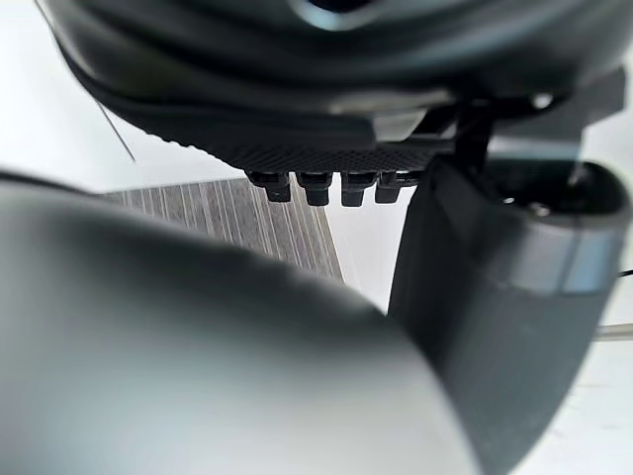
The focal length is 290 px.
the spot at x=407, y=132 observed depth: 0.06 m.
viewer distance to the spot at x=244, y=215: 0.71 m.
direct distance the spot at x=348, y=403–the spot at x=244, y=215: 0.69 m.
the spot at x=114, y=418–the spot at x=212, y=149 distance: 0.06 m.
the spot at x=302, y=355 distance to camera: 0.07 m.
